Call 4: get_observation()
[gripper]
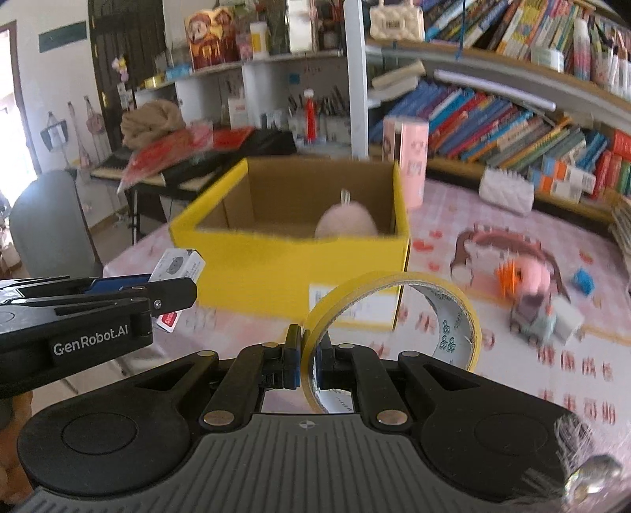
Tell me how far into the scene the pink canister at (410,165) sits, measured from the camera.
Around 463mm.
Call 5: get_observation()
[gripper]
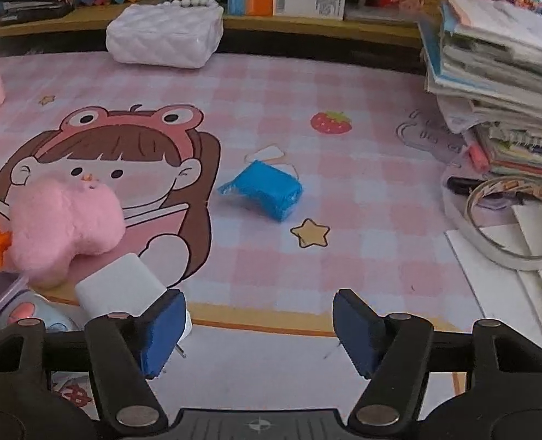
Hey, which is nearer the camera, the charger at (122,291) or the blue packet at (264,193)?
Looks like the charger.
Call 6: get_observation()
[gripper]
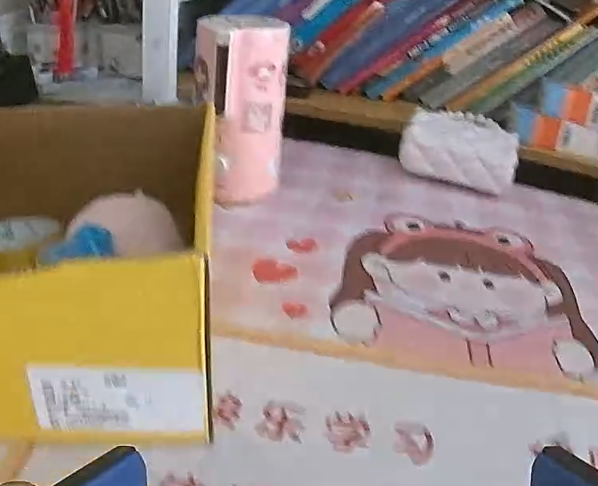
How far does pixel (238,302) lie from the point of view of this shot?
Pixel (238,302) sits about 416mm away.
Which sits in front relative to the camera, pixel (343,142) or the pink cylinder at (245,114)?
I'd say the pink cylinder at (245,114).
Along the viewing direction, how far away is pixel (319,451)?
Its depth is about 304mm.
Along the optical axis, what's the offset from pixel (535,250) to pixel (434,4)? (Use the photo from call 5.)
That's about 244mm.
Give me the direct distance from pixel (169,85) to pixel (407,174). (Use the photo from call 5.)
About 256mm, straight-line.
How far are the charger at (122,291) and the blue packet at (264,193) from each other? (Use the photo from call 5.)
approx 110mm
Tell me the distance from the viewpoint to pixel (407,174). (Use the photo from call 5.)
I'd estimate 312mm.
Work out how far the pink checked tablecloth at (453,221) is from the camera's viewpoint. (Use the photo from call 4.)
Somewhere near 478mm.
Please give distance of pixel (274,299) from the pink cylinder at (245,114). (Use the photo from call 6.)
About 175mm apart.
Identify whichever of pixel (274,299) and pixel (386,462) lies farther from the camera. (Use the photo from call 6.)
Pixel (274,299), it's more distant.
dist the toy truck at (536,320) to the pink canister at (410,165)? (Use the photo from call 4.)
Just about 324mm.
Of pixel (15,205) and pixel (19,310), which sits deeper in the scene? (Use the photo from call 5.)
Pixel (15,205) is more distant.
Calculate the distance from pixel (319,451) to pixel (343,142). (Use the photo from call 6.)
Close to 486mm.
